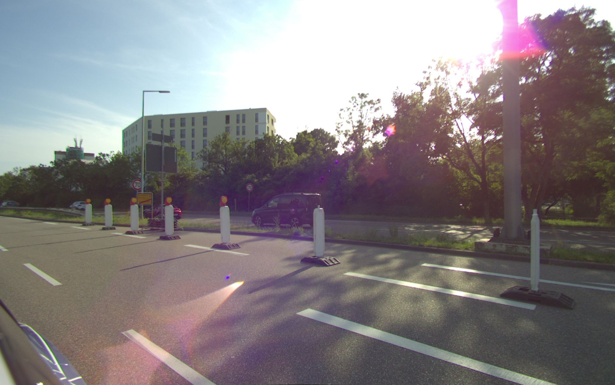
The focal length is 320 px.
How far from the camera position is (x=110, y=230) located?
1540 centimetres

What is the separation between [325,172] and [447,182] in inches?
412

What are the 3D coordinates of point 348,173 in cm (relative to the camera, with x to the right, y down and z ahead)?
(389, -151, 2715)

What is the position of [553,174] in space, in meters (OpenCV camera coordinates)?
(16.06, -1.04, 20.44)

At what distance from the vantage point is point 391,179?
2771 cm

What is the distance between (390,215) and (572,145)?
40.2 ft

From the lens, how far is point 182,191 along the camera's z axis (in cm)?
4231

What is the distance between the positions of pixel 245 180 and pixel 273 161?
5487 mm

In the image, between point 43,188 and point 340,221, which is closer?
point 340,221

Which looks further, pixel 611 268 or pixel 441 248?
pixel 441 248

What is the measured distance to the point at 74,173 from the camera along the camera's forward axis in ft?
215

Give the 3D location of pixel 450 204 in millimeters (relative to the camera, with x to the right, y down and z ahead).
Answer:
(12871, 1071, 27765)

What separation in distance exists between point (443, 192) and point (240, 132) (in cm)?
5976

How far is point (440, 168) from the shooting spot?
24582 mm

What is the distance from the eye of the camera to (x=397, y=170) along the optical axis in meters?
27.3

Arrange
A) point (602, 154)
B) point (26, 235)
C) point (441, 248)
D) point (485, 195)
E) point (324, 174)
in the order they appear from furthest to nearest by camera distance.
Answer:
point (324, 174), point (485, 195), point (602, 154), point (26, 235), point (441, 248)

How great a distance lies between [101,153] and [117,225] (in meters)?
47.0

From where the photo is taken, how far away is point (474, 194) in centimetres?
2635

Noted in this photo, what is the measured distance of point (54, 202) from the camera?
73.5m

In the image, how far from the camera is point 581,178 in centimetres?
2028

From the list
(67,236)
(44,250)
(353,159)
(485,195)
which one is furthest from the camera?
(353,159)

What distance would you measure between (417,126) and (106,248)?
1804cm
